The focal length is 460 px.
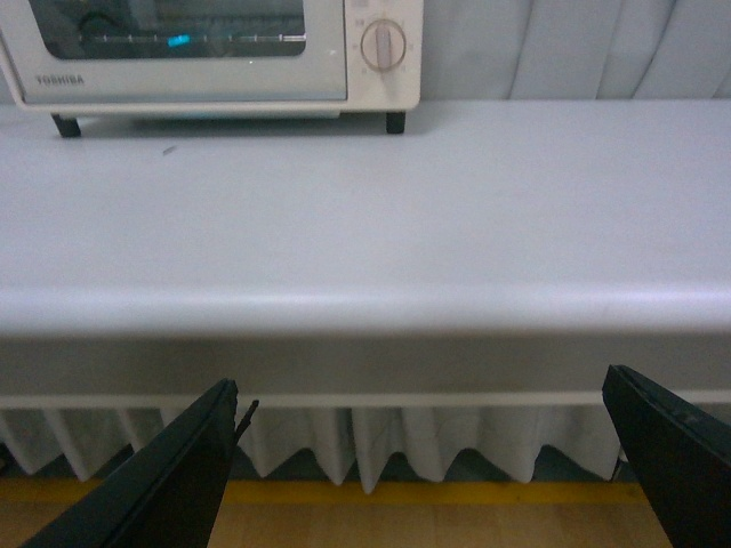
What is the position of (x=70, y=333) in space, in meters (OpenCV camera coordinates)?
(-0.156, 0.029, 0.238)

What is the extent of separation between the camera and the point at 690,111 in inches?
22.94

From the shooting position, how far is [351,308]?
241 millimetres

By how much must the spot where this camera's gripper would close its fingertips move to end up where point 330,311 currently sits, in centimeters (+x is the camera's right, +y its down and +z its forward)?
(-2.7, -0.6, 14.1)

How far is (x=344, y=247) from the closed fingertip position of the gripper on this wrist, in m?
0.202

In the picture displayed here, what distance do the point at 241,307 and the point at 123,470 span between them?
173mm

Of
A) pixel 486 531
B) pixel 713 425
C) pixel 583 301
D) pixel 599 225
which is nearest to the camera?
pixel 713 425

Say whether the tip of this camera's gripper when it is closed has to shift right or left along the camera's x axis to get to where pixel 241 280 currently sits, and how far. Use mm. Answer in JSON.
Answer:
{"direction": "left", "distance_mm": 79}

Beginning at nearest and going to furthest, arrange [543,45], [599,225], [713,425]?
1. [713,425]
2. [599,225]
3. [543,45]

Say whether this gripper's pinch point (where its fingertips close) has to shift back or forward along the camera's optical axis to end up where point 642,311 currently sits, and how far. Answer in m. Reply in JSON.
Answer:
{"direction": "forward", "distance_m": 0.133}

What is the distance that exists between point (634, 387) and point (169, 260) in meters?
0.258

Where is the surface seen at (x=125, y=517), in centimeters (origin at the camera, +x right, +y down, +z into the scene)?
(-3.4, 3.3, 6.3)

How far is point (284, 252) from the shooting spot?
288 mm

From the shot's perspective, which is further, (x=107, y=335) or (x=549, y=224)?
(x=549, y=224)

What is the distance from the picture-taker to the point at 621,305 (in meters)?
0.234

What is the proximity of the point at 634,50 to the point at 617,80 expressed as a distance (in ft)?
0.116

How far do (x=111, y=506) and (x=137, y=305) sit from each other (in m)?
0.195

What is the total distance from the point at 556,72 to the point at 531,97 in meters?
0.039

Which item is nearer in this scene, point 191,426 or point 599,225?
point 191,426

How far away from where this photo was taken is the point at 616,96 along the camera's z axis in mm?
575

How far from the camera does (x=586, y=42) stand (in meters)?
0.538

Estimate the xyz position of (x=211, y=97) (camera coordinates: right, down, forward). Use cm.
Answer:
(-15.4, -18.2, 45.2)

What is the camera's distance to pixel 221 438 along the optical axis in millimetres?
90

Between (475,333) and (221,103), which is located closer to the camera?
(475,333)

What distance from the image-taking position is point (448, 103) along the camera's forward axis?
23.94 inches

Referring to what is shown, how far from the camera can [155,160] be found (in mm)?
429
